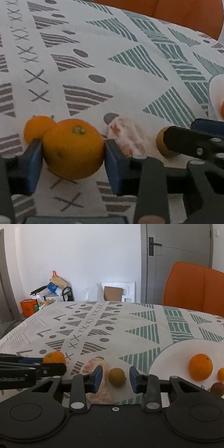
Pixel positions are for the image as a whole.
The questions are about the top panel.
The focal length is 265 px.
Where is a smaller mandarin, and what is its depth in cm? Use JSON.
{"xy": [37, 126], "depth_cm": 18.1}
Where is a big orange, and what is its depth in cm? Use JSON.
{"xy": [73, 147], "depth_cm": 13.7}
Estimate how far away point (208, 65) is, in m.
0.409
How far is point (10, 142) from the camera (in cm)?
18.2
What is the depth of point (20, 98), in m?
0.216
